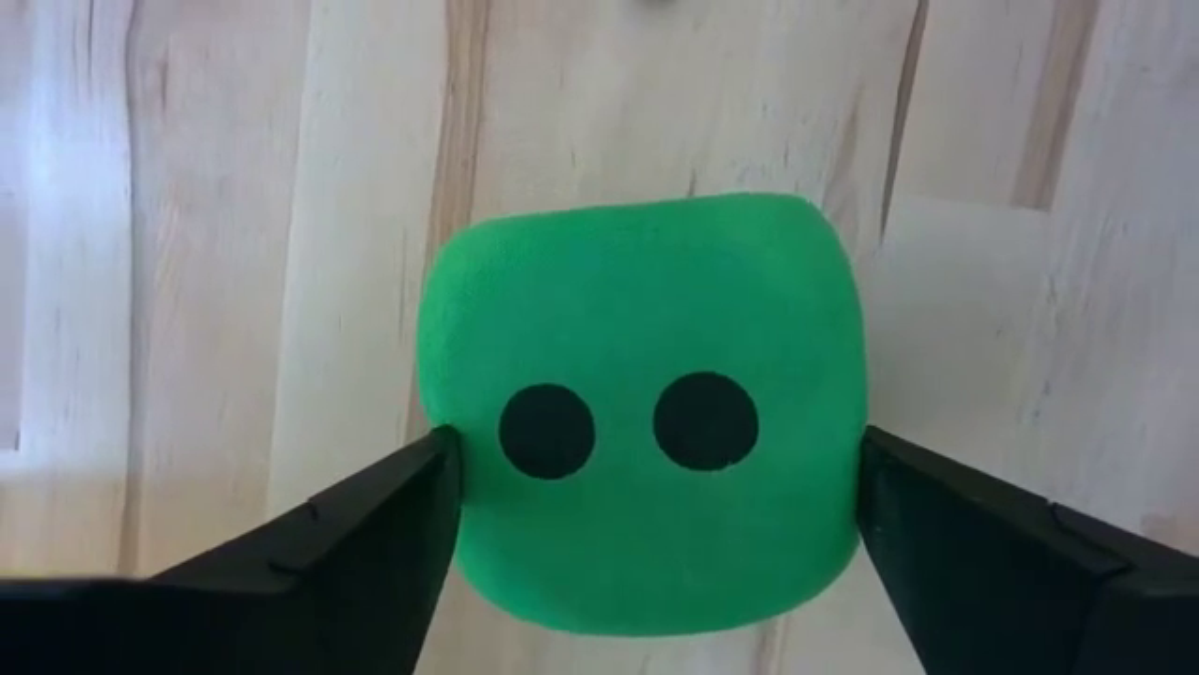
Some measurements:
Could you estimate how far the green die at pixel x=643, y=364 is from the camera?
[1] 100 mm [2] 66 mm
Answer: 1
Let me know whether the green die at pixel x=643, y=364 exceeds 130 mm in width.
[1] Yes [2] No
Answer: 2
